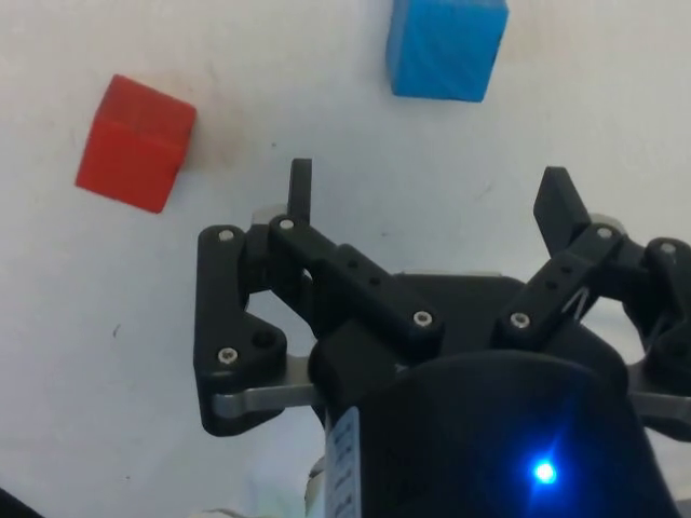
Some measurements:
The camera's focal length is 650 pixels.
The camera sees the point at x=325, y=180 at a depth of 43.1 centimetres.
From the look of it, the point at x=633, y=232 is 47.4 centimetres from the camera.
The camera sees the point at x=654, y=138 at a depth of 42.3 centimetres.
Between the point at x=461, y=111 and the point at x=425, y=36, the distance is 9.2 centimetres.
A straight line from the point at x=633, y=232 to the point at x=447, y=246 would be 13.3 centimetres long.
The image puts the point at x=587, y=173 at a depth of 43.8 centimetres.
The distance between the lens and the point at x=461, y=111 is 40.3 centimetres.
